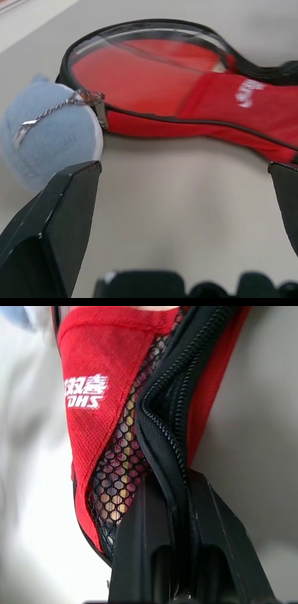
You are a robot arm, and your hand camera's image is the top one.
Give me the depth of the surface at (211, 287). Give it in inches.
2.4
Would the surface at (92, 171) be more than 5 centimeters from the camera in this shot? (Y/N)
Y.
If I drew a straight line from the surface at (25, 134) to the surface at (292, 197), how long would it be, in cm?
15.1
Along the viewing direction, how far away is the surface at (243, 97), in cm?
21.6
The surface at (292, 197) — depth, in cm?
8.5
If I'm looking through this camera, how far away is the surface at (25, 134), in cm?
16.3
